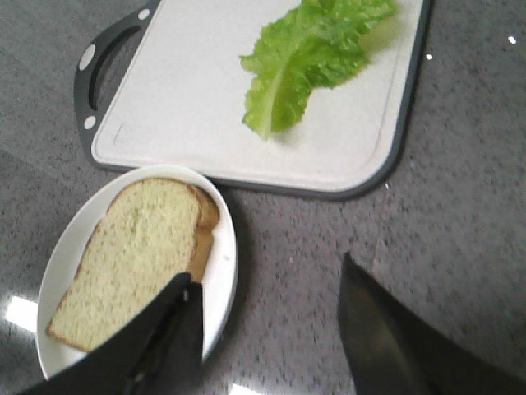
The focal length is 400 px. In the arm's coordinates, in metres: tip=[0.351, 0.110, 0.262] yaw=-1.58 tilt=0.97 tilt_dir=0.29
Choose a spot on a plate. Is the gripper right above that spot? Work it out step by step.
Plate: at (219, 279)
Going straight down, the gripper lands at: (377, 367)
Gap right in the image ≈ -0.098 m
Gap up in the image ≈ 0.062 m
Image right, in the arm's axes = (cos(yaw), sin(yaw)) = (cos(-1.58), sin(-1.58)) = (-0.009, -1.000)
Image up, in the arm's axes = (-sin(yaw), cos(yaw)) = (1.000, -0.009)
Move = gap right × image right + gap up × image up = -0.098 × (-0.009, -1.000) + 0.062 × (1.000, -0.009) = (0.063, 0.097) m
New position = tip + move = (0.351, 0.110) + (0.063, 0.097) = (0.414, 0.207) m
Distance to move = √(0.063² + 0.097²) = 0.116 m
Lined up (within 0.02 m)? 0.116 ≥ 0.02, so no
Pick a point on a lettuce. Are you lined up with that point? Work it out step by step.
Lettuce: at (309, 49)
Going straight down, the gripper lands at: (377, 367)
Gap right in the image ≈ -0.009 m
Gap up in the image ≈ 0.234 m
Image right, in the arm's axes = (cos(yaw), sin(yaw)) = (cos(-1.58), sin(-1.58)) = (-0.009, -1.000)
Image up, in the arm's axes = (-sin(yaw), cos(yaw)) = (1.000, -0.009)
Move = gap right × image right + gap up × image up = -0.009 × (-0.009, -1.000) + 0.234 × (1.000, -0.009) = (0.234, 0.007) m
New position = tip + move = (0.351, 0.110) + (0.234, 0.007) = (0.585, 0.117) m
Distance to move = √(0.234² + 0.007²) = 0.234 m
Lined up (within 0.02 m)? 0.234 ≥ 0.02, so no
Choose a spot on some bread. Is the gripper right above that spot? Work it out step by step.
Bread: at (152, 236)
Going straight down, the gripper lands at: (377, 367)
Gap right in the image ≈ -0.150 m
Gap up in the image ≈ 0.101 m
Image right, in the arm's axes = (cos(yaw), sin(yaw)) = (cos(-1.58), sin(-1.58)) = (-0.009, -1.000)
Image up, in the arm's axes = (-sin(yaw), cos(yaw)) = (1.000, -0.009)
Move = gap right × image right + gap up × image up = -0.150 × (-0.009, -1.000) + 0.101 × (1.000, -0.009) = (0.102, 0.149) m
New position = tip + move = (0.351, 0.110) + (0.102, 0.149) = (0.453, 0.259) m
Distance to move = √(0.102² + 0.149²) = 0.181 m
Lined up (within 0.02 m)? 0.181 ≥ 0.02, so no
